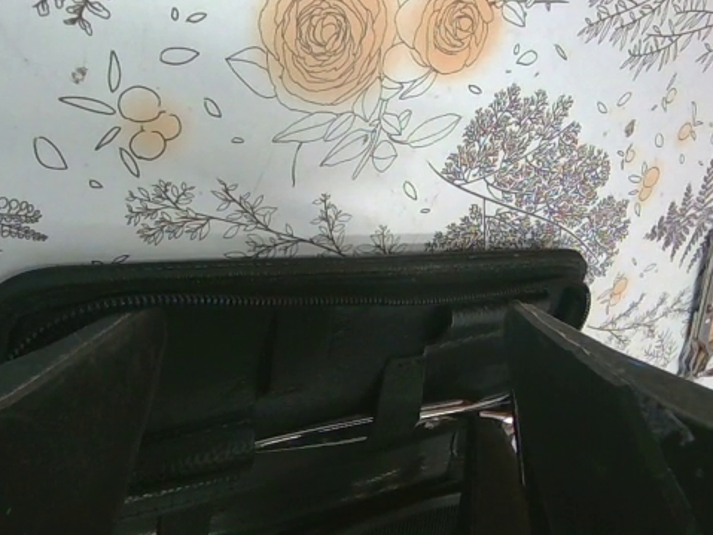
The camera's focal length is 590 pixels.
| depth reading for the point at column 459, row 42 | 17 cm |
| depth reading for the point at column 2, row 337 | 13 cm |
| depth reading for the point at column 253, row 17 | 13 cm |
